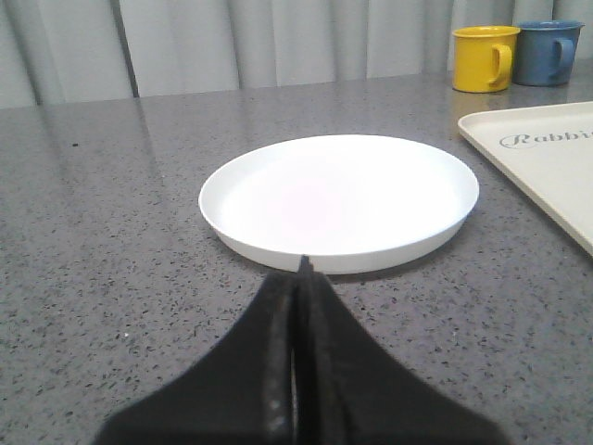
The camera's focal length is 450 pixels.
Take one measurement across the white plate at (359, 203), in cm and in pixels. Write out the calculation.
Actual span ~ 17.2 cm
Edge pixels: (199, 204), (473, 204)
Apparent span = 473 - 199 = 274 px
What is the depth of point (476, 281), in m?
0.238
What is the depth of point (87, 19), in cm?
64.2
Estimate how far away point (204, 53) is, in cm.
66.9
